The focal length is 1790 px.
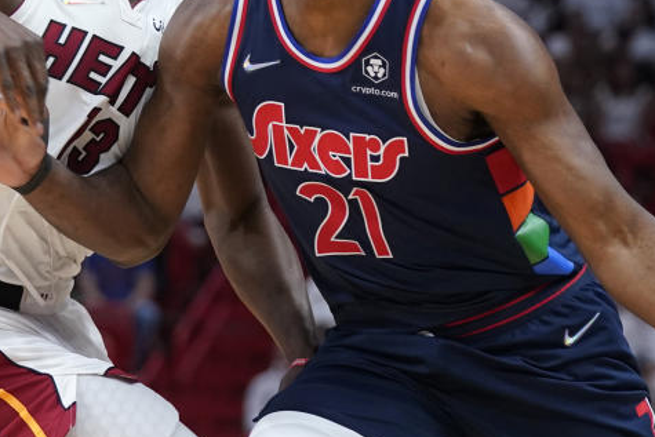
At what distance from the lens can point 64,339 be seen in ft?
15.5

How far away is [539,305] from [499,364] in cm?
20

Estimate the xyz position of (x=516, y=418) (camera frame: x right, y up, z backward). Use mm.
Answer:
(475, -502, -4503)

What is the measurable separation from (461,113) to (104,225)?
956mm

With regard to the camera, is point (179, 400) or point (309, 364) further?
point (179, 400)

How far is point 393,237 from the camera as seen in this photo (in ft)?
14.6

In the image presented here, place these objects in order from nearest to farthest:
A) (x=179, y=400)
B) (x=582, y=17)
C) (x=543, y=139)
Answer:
1. (x=543, y=139)
2. (x=179, y=400)
3. (x=582, y=17)

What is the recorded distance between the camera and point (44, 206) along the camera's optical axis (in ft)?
14.4

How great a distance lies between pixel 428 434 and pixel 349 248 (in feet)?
1.65

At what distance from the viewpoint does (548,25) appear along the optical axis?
1789 centimetres

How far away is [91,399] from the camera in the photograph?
439cm

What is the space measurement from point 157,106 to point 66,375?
2.44ft

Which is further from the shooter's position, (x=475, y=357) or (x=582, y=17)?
(x=582, y=17)

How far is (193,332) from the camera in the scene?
14978 mm

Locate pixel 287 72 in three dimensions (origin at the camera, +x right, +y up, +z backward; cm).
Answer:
(-10, 36, -441)

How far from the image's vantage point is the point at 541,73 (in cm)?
421

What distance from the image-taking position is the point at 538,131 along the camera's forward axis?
166 inches

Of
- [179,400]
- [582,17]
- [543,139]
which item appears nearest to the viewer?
[543,139]

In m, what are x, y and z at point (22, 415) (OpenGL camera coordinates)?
(-0.74, -0.48, -4.33)

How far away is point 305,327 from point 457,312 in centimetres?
65

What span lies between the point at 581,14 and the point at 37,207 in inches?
551

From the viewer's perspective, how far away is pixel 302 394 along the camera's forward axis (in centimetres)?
446
